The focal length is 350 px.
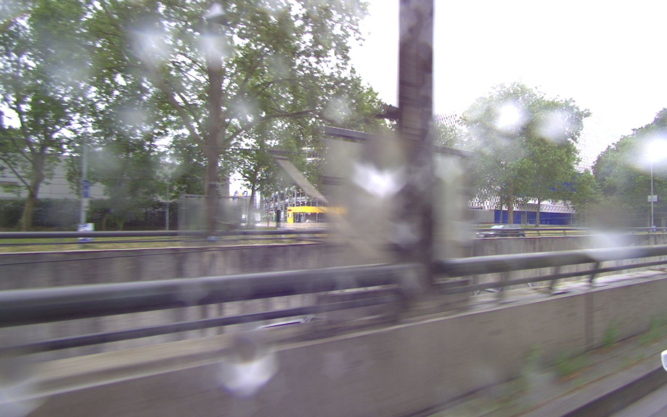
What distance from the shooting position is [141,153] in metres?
29.4

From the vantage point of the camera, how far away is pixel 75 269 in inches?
307

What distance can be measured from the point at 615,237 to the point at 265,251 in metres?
21.9

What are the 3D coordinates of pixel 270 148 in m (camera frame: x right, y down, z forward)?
(-6.01, -5.49, 33.71)

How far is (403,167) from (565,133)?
848 inches

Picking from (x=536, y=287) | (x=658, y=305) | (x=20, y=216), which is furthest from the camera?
(x=20, y=216)

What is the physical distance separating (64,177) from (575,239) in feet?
157

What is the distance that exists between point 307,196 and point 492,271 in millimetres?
33871

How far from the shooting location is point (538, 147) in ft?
150

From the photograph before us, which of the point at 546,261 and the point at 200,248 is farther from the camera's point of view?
the point at 546,261

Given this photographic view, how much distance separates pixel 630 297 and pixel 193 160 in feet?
116

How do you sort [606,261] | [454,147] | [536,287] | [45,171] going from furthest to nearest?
[454,147]
[45,171]
[606,261]
[536,287]

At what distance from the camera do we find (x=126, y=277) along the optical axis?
8290 mm

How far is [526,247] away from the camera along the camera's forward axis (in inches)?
646

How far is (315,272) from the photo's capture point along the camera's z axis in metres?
10.8

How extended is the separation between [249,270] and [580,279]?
18.2 m

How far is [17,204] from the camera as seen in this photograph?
31265 mm

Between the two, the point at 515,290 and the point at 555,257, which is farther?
the point at 555,257

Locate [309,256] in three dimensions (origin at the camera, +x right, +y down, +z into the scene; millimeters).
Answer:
(-723, 1386, 10673)

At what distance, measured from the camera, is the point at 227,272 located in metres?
9.44

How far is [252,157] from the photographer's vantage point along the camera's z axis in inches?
1520

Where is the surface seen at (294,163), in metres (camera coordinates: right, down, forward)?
(-4.40, -4.99, 40.50)

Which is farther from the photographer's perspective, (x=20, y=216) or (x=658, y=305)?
(x=20, y=216)
